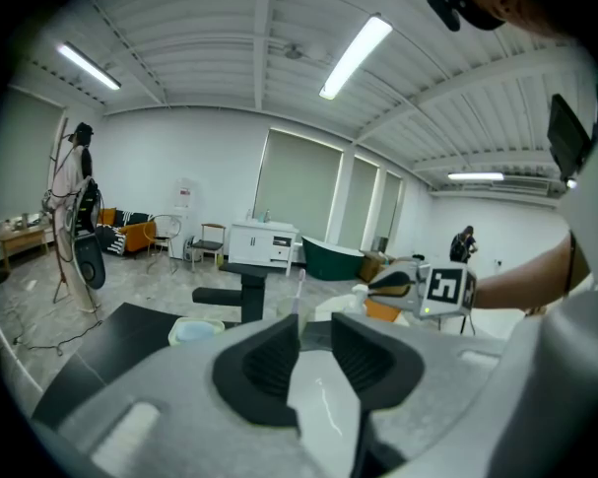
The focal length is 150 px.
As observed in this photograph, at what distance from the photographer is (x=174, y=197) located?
1.955 meters

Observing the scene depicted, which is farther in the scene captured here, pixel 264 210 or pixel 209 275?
pixel 264 210

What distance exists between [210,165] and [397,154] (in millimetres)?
3686

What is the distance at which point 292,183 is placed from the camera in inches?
104.59

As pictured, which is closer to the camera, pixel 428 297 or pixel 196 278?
pixel 428 297

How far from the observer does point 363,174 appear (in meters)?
2.904

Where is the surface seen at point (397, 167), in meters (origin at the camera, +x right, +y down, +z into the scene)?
(2.343, -1.755, 2.946)

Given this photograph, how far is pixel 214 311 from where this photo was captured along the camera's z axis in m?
1.259

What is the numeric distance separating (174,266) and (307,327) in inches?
92.98

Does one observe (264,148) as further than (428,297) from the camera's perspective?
Yes

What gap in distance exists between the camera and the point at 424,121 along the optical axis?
55.57 inches

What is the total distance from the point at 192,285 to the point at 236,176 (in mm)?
1813

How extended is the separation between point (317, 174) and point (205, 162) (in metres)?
2.033

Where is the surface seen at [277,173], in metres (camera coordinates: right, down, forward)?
(-0.400, -1.173, 2.560)

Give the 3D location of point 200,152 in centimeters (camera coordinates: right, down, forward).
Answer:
(-170.1, -147.1, 210.7)

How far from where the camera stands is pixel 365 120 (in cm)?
197.2

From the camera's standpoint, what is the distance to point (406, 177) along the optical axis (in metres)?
3.008

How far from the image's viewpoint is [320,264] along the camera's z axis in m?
2.372

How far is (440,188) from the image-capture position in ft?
9.999

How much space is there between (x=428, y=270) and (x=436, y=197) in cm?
507.7

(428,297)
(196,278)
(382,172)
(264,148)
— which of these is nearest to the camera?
(428,297)

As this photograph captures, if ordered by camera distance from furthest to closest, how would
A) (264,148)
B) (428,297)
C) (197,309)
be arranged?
(264,148) > (197,309) > (428,297)

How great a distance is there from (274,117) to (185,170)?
5.914 feet
